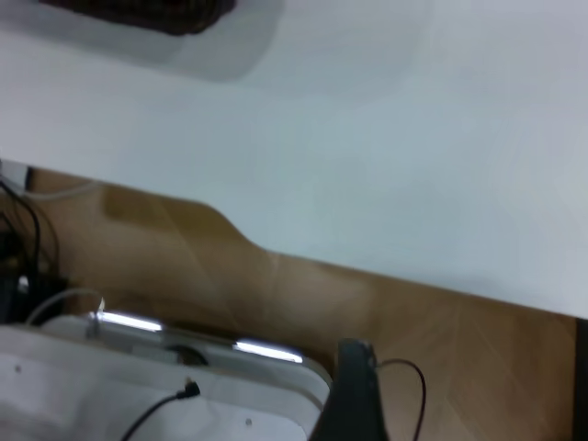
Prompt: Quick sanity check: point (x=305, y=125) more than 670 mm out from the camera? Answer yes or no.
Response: No

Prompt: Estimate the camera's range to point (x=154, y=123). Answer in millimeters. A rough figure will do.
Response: 429

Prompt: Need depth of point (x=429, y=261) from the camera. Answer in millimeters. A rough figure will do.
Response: 408

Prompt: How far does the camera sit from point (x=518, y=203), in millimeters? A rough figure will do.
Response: 400

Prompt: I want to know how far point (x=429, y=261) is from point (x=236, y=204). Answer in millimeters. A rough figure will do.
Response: 149

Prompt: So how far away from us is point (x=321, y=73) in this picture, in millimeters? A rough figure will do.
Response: 416

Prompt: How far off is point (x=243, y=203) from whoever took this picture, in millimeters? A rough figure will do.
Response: 421

